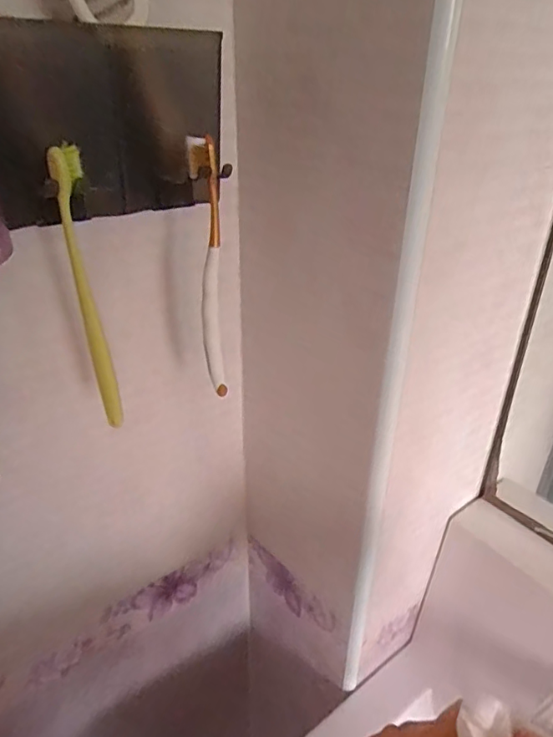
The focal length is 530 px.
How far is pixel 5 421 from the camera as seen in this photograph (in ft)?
1.34

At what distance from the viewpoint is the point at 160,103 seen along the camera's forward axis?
0.33 m

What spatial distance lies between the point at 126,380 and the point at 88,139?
21.7cm

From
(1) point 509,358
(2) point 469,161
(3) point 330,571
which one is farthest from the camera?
(3) point 330,571

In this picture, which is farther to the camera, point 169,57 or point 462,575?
point 462,575

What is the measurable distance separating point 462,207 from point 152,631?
56.8 cm

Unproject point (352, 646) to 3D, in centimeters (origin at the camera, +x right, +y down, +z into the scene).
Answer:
(8.0, 29.1, 55.3)

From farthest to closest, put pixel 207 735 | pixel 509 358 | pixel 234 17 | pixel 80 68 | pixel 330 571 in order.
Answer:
pixel 207 735
pixel 330 571
pixel 509 358
pixel 234 17
pixel 80 68

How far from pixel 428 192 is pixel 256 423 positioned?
305mm

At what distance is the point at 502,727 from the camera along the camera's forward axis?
293 mm

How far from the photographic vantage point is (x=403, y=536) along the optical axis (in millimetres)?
513

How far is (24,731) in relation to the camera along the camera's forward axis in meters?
0.56

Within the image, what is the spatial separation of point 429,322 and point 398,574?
0.30 m

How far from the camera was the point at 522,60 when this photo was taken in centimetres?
31.8

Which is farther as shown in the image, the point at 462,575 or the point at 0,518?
the point at 462,575

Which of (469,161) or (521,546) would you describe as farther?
(521,546)

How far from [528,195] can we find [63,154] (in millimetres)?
323

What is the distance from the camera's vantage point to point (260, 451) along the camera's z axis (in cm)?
56.3

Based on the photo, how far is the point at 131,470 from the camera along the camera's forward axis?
51.3cm

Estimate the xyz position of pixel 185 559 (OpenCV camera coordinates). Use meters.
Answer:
(-0.105, 0.218, 0.604)

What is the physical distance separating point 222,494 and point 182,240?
11.40 inches

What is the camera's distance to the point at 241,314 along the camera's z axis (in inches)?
19.93

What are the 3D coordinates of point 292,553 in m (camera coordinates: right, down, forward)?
(0.018, 0.206, 0.588)
